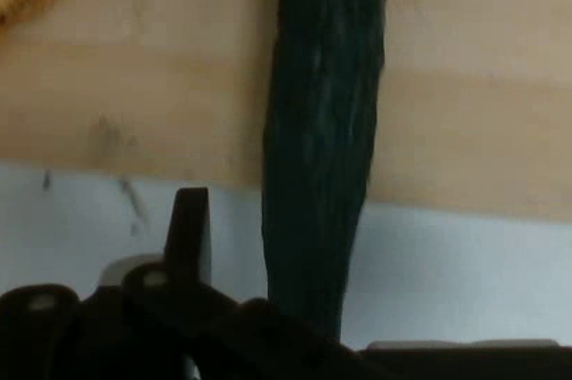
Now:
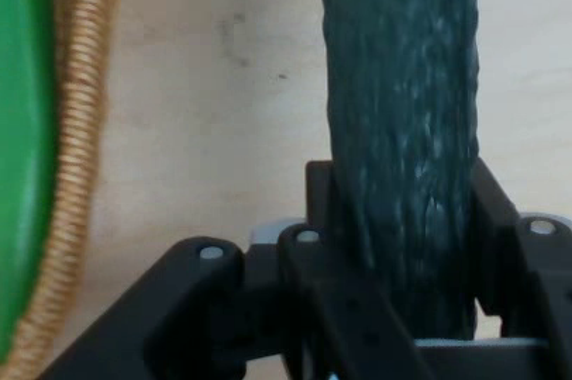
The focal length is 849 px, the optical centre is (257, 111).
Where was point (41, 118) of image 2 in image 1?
out of view
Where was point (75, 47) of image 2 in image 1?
out of view
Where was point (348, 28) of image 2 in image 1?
moved
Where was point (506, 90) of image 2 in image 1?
out of view
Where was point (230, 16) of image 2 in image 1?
out of view
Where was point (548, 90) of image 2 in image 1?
out of view
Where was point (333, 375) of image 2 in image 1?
on the gripper
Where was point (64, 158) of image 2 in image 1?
out of view
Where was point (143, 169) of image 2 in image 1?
out of view
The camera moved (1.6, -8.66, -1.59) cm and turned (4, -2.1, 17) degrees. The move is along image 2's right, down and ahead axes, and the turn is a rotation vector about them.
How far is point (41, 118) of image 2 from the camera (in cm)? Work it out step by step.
Same point in image 1: out of view, so can't triangulate
Estimated depth ≈ 30.6 cm
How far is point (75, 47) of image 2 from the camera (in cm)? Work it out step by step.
Same point in image 1: out of view, so can't triangulate
Estimated depth ≈ 28.2 cm
